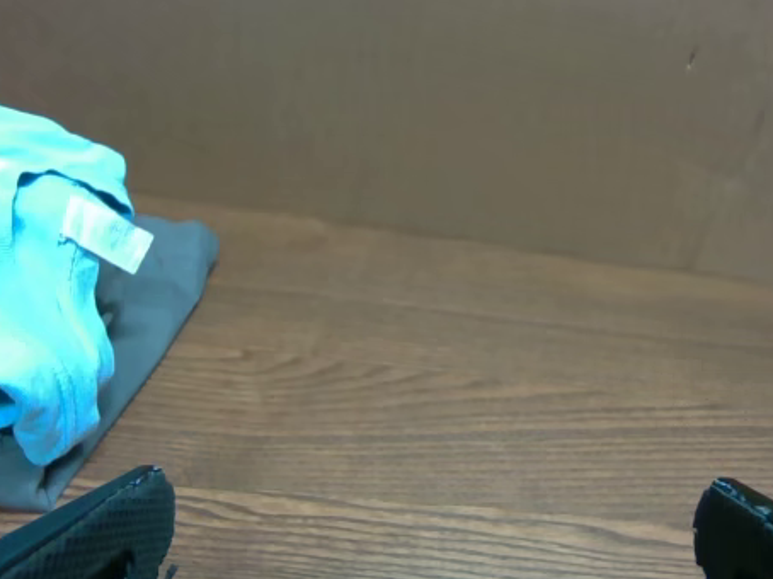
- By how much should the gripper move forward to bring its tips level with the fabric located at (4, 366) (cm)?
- About 12.3 centimeters
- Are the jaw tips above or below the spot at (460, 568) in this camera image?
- Above
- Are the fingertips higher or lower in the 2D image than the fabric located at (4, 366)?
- Lower
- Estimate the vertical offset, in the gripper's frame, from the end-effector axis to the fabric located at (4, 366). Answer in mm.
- 53 millimeters down
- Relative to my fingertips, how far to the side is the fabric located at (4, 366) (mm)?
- 182 millimeters to the left
